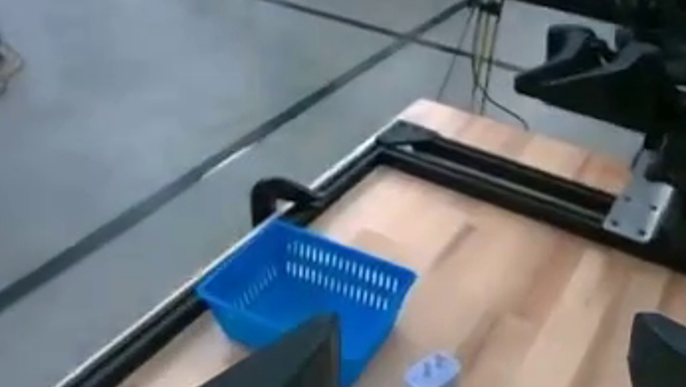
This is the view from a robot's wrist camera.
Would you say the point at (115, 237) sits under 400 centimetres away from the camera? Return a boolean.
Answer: True
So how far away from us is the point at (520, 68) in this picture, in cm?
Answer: 302.1 centimetres
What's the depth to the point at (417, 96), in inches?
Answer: 108.9 inches
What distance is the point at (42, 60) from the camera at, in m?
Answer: 3.005 metres
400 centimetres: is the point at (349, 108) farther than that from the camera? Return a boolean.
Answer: False
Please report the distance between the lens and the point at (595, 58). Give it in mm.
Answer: 469 millimetres
